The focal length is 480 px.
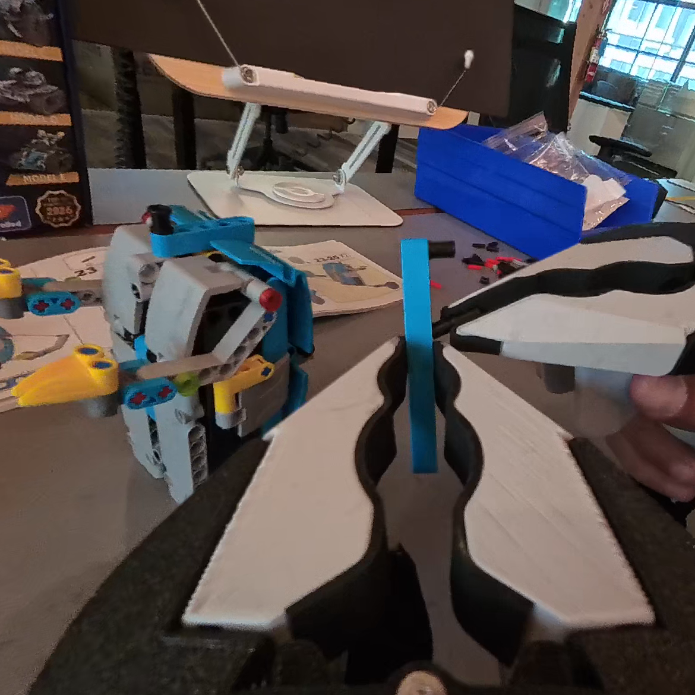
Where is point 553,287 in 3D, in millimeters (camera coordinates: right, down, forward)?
(68, -19, 149)

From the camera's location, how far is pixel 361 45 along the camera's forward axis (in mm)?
492

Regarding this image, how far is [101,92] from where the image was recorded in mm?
3491

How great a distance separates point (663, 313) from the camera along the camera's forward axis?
0.12m

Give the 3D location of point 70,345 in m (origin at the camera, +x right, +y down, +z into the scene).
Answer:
(-0.153, 0.001, 0.306)

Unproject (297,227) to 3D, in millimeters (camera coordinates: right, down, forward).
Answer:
(-47, -128, 554)

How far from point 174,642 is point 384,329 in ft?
1.10

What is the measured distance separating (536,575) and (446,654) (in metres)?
0.15

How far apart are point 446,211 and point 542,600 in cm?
69.1

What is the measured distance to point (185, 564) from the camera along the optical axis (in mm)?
73

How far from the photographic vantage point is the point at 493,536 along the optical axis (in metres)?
0.07

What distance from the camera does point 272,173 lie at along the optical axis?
2.306 ft

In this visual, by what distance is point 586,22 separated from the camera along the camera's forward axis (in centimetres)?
379.6

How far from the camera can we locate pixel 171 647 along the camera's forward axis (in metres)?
0.06

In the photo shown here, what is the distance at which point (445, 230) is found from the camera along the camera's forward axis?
62.7 cm
